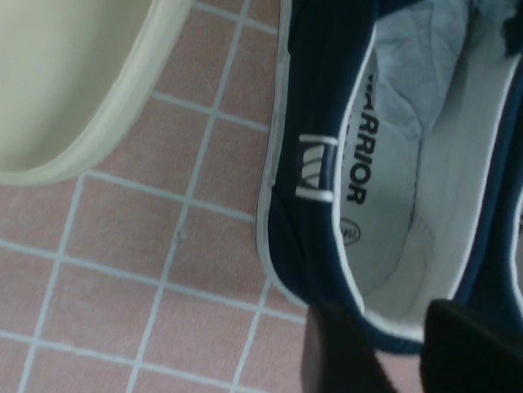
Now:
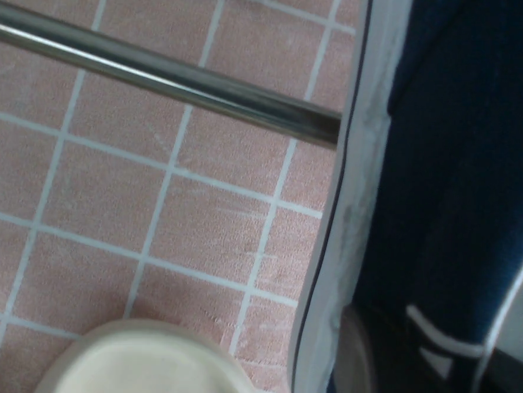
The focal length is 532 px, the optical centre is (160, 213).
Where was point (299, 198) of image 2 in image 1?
out of view
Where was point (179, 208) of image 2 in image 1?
out of view
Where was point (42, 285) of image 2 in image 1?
out of view
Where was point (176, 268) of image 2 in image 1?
out of view
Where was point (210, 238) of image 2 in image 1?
out of view
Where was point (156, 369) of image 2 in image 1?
out of view
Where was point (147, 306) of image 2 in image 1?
out of view
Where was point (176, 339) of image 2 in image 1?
out of view
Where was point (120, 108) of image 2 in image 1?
out of view
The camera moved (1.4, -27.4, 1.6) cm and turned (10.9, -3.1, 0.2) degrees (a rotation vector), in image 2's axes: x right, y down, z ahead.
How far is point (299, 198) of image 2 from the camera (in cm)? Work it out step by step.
Match in image 1: out of view, so can't triangulate
Estimated depth: about 23.3 cm
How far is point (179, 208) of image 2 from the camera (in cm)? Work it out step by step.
Match in image 1: out of view, so can't triangulate
Estimated depth: about 23.1 cm
